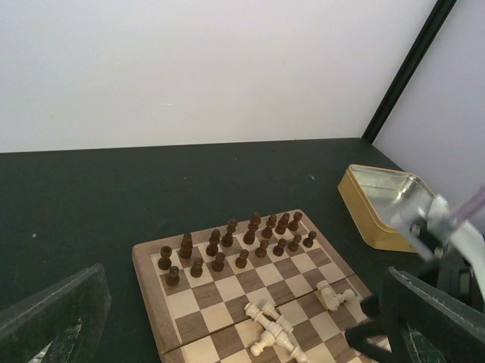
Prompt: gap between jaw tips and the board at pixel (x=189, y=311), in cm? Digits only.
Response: 27.5

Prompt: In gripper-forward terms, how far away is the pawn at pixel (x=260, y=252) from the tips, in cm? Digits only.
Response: 26.4

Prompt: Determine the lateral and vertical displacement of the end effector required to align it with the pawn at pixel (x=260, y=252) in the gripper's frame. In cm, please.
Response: right: 1.9, down: 19.8

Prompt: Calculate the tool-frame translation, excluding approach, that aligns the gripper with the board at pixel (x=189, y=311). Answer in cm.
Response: left: 6.5, down: 20.8

